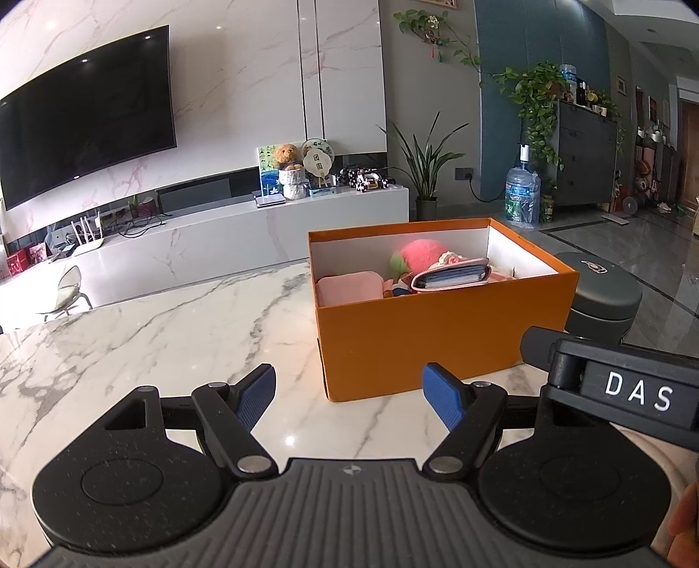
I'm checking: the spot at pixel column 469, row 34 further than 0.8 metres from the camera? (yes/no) Yes
